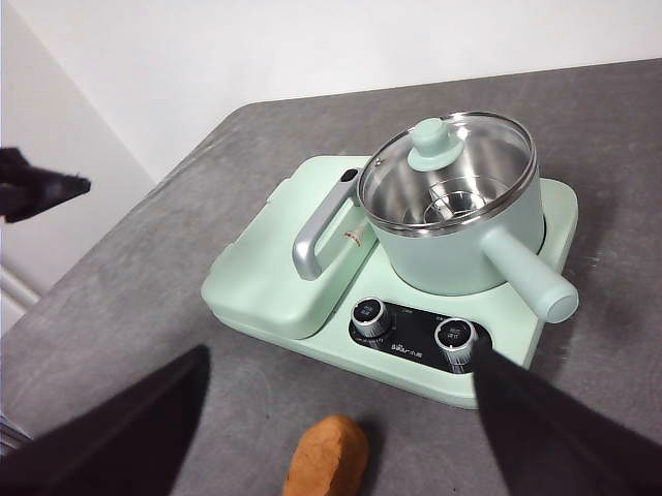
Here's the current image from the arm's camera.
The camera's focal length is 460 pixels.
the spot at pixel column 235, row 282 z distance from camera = 51.3 centimetres
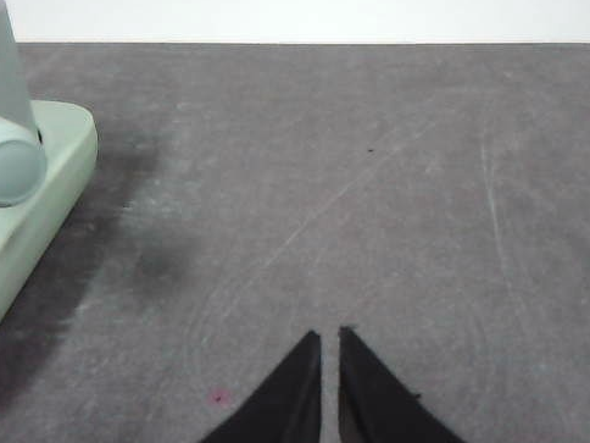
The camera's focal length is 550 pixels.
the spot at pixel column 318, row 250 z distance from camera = 34.0 centimetres
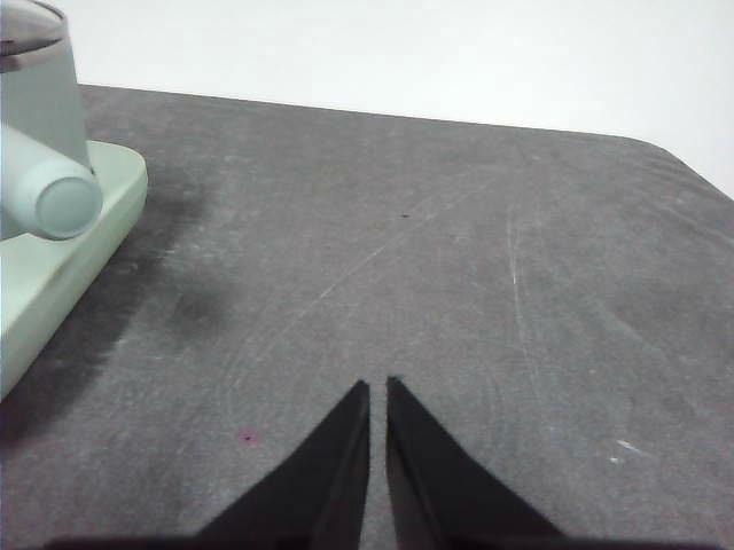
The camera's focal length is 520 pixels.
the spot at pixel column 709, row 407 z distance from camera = 30.3 centimetres
